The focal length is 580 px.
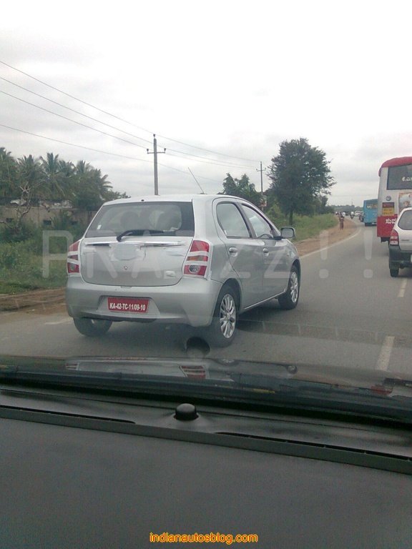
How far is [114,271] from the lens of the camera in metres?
6.07

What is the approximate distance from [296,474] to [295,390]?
0.64 m

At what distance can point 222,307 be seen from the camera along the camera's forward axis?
6301mm

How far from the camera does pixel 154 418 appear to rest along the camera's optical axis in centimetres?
293

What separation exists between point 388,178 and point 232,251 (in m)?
16.9

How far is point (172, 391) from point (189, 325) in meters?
2.92

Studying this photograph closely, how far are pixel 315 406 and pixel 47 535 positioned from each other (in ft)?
4.52

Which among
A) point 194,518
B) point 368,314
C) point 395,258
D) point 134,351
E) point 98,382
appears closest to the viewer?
point 194,518

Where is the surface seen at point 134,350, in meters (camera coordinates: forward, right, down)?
(6.38, -0.78, 0.84)

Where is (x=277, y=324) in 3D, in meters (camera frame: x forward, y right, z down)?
(7.86, 0.96, 0.67)

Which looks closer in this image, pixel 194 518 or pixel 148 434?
pixel 194 518

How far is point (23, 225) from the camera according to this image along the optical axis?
30844mm

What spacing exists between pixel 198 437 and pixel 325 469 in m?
0.59

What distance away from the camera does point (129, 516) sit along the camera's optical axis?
2.14 metres

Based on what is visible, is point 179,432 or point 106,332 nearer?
point 179,432

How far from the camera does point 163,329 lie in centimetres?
746

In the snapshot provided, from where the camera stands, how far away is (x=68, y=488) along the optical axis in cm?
234

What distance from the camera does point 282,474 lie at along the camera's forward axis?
7.75ft

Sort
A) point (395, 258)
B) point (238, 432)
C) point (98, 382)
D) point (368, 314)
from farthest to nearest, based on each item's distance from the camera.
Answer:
point (395, 258) > point (368, 314) > point (98, 382) > point (238, 432)

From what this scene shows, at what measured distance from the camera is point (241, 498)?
2.22 meters

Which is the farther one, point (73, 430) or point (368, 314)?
point (368, 314)

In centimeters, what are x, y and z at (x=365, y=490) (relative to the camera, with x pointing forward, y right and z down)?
(224, 62, 84)

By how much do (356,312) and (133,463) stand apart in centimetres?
683
